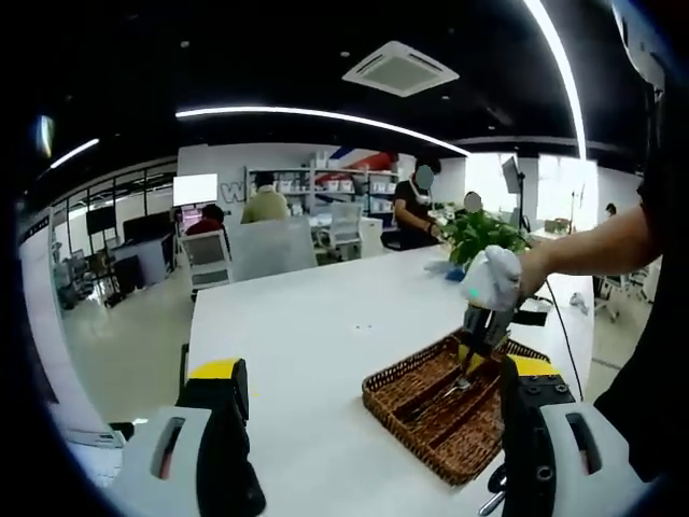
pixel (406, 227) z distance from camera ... 1793 millimeters
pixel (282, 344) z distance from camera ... 532 millimeters
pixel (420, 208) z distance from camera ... 1747 millimeters
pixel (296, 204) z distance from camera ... 4465 millimeters
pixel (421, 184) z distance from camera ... 1708 millimeters
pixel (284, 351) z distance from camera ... 504 millimeters
